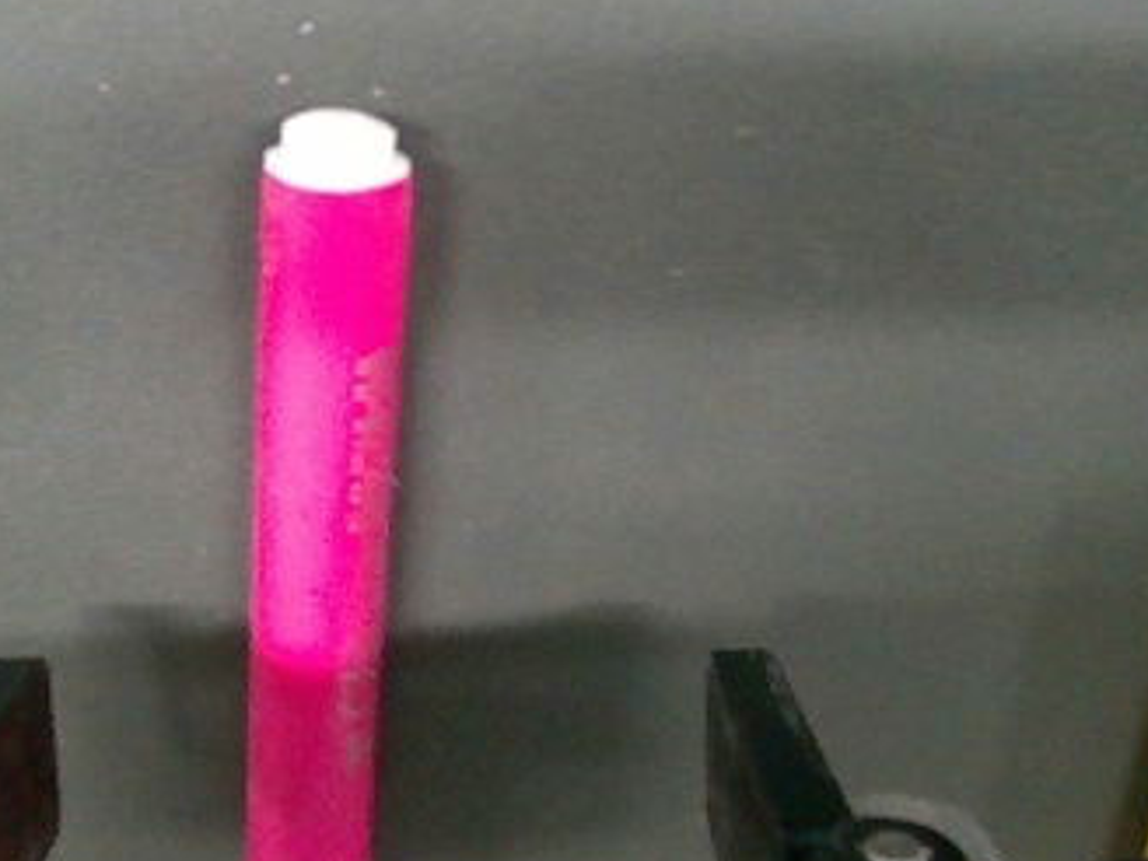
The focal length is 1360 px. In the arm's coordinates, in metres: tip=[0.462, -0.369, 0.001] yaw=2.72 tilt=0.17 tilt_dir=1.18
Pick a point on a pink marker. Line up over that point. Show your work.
Pink marker: at (323, 516)
Where the gripper would land: (386, 736)
Error right in the image ~ -0.005 m
Error up in the image ~ 0.033 m
Image right, in the arm's axes = (cos(yaw), sin(yaw)) = (cos(2.72), sin(2.72)) = (-0.912, 0.409)
Image up, in the arm's axes = (-sin(yaw), cos(yaw)) = (-0.409, -0.912)
Move = error right * image right + error up * image up = -0.005 * (-0.912, 0.409) + 0.033 * (-0.409, -0.912) = (-0.009, -0.032) m
New position = tip + move = (0.462, -0.369) + (-0.009, -0.032) = (0.453, -0.401) m
Length of the move = sqrt((-0.009)**2 + (-0.032)**2) = 0.033 m
Lined up already (within 0.02 m)? 0.033 >= 0.02, so no
